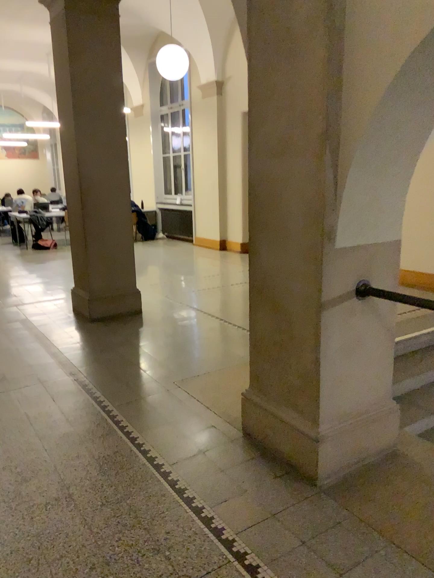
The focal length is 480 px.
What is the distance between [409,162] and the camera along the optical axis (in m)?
2.22

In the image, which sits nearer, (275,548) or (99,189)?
(275,548)

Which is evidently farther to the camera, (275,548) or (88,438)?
(88,438)

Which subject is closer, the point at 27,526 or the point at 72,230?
the point at 27,526

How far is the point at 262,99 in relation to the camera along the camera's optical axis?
2281mm

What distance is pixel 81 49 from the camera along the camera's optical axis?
4633mm

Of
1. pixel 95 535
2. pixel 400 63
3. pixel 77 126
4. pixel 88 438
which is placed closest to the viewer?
pixel 400 63

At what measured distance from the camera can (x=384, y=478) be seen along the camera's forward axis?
92.5 inches

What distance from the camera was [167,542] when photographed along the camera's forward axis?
76.9 inches

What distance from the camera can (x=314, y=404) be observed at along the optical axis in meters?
2.33

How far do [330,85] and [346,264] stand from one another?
0.78 meters

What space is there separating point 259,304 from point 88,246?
2944 millimetres

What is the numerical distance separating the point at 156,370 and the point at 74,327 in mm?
1575

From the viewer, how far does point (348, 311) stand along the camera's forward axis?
2.29 meters

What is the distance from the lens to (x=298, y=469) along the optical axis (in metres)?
2.40

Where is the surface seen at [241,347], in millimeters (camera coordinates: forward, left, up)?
(4254, -229, -578)

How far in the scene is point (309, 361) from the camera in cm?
232

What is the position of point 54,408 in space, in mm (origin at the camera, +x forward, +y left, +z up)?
(3156, 1065, -831)

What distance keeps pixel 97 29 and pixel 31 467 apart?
4043mm

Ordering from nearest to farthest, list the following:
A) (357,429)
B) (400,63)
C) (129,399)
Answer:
(400,63) → (357,429) → (129,399)

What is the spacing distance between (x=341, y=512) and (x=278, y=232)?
4.28 ft

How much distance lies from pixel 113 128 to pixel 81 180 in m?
0.62

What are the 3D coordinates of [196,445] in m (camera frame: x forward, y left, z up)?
(2.69, 0.11, -0.91)
